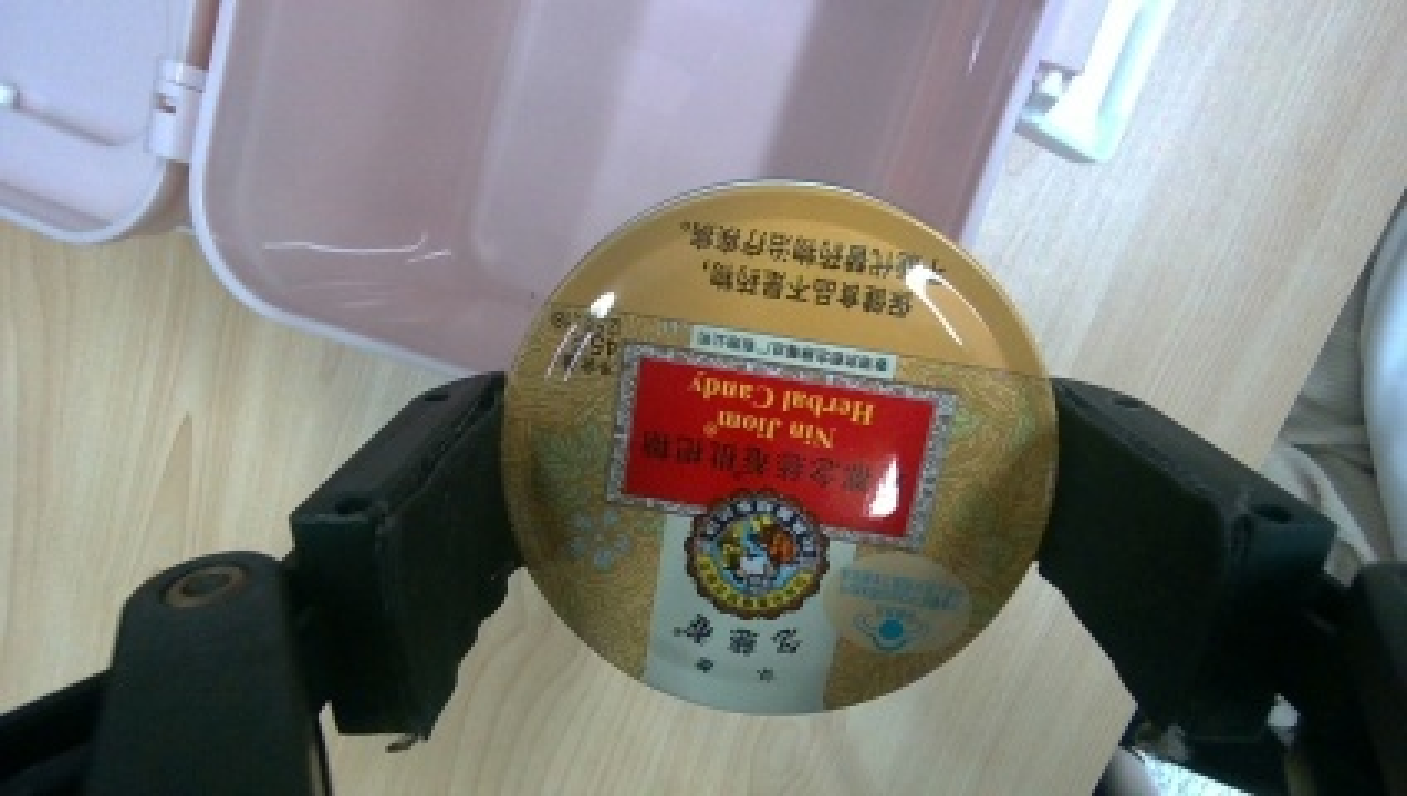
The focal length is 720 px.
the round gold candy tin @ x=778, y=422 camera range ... 3 in
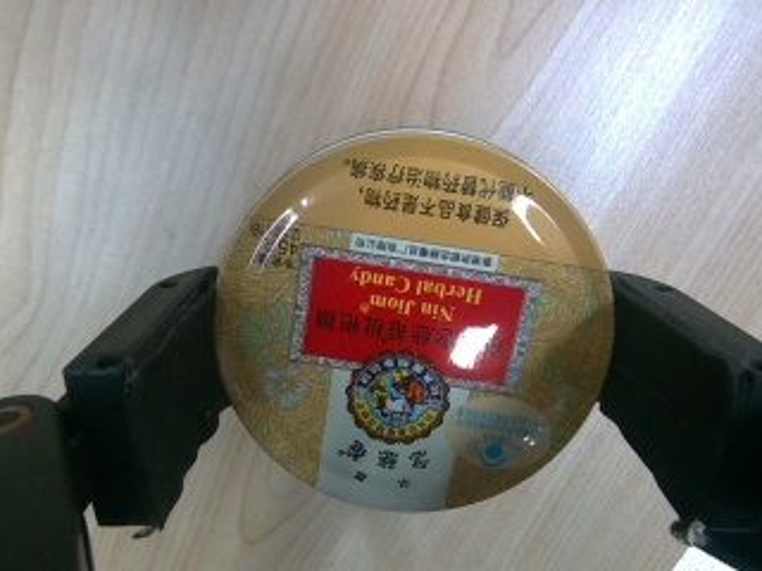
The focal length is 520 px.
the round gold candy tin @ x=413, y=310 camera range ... 3 in
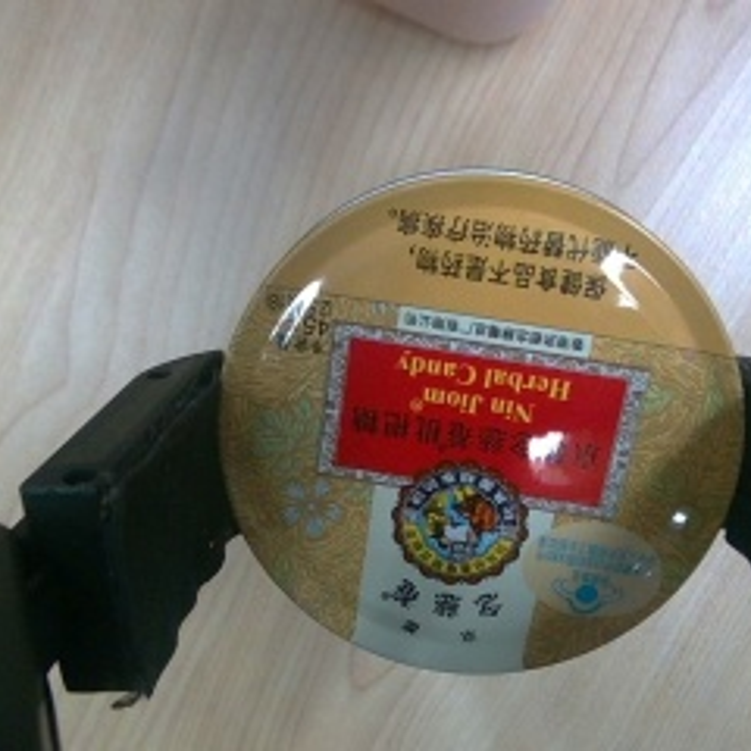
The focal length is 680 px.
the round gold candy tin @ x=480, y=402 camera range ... 3 in
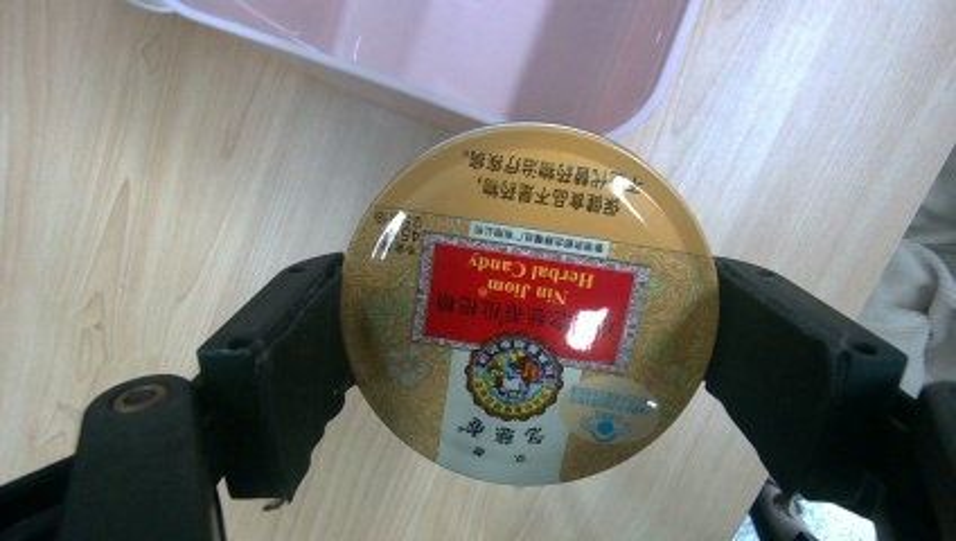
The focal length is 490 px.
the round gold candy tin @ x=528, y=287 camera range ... 3 in
